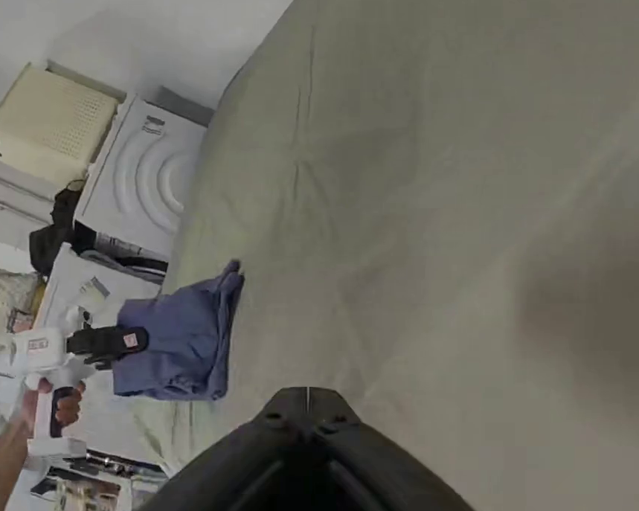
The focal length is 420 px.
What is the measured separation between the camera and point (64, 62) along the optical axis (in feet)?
4.674

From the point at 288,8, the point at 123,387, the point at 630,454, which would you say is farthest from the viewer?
the point at 288,8

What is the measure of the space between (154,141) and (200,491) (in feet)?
4.970

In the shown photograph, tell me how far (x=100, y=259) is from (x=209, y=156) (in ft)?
1.617

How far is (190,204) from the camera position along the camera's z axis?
1.173 metres

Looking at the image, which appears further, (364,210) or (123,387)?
(123,387)

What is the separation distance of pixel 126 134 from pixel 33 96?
18.60 inches

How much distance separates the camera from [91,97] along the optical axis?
1.460 m

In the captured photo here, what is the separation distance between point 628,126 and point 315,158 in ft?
1.030

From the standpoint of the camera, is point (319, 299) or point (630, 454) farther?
point (319, 299)

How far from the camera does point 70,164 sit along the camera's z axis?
1378 millimetres

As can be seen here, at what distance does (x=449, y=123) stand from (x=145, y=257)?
1.262m

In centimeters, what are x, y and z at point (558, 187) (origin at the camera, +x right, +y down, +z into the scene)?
(10.7, -2.8, 16.8)

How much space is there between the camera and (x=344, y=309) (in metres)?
0.294

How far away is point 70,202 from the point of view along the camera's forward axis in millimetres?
1441

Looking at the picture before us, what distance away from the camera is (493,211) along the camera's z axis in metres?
0.200

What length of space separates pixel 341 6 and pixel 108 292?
1.057 m

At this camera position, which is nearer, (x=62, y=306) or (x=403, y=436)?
(x=403, y=436)

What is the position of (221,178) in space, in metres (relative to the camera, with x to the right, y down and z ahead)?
(-0.203, -0.158, 0.848)

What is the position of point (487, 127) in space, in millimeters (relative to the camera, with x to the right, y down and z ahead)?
(94, -70, 216)

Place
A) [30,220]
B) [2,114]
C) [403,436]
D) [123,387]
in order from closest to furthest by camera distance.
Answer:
1. [403,436]
2. [123,387]
3. [2,114]
4. [30,220]

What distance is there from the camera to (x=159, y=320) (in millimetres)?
571

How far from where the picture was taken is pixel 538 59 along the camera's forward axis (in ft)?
0.627
